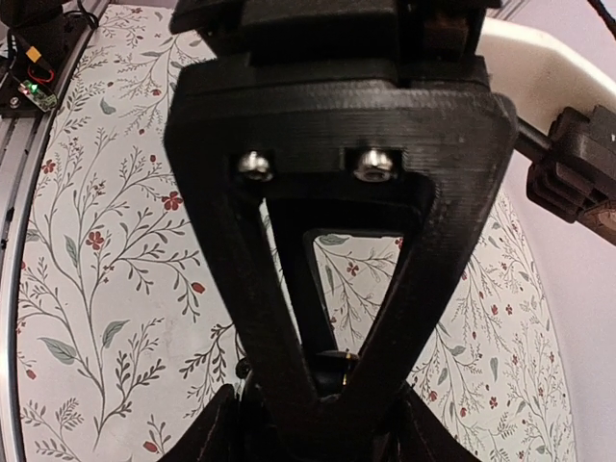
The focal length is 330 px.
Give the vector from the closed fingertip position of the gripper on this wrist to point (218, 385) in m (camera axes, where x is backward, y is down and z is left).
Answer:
(-0.131, 0.067, 0.070)

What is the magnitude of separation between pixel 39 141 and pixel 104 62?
135 mm

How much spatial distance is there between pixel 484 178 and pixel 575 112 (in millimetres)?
55

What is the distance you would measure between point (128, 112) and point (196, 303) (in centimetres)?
21.2

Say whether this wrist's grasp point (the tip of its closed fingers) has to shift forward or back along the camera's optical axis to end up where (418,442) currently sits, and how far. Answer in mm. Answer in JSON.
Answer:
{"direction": "back", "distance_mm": 29}

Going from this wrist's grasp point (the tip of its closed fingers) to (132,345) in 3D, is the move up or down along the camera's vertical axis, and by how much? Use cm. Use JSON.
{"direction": "down", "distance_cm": 3.4}

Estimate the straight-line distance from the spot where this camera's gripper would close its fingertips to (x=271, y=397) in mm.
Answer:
29

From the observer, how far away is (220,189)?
0.055 m

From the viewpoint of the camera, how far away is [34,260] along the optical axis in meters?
0.198

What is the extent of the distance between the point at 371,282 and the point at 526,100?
0.869ft

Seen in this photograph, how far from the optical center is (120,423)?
180 millimetres

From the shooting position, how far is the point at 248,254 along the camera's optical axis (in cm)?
6.0

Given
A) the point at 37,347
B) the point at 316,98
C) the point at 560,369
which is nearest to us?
the point at 316,98

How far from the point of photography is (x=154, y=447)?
182 mm

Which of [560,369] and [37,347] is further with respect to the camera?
[560,369]

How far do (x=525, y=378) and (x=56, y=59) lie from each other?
0.726 metres

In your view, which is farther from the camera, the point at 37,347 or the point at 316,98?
the point at 37,347

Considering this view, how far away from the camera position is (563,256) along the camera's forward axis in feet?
1.523

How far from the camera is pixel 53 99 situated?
0.242 m

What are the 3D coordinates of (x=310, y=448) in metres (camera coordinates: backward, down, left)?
(-0.073, 0.058, 0.000)

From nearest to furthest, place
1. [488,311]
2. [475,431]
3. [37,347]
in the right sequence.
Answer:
[37,347], [475,431], [488,311]

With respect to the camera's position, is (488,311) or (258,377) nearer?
(258,377)

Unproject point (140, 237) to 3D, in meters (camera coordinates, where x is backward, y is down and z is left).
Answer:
(-0.248, 0.007, 0.140)

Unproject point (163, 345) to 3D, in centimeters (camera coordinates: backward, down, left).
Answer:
(-22.0, 8.7, 11.0)

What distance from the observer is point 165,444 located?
0.186 m

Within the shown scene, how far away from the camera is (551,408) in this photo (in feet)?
1.191

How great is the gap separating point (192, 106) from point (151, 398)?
0.227m
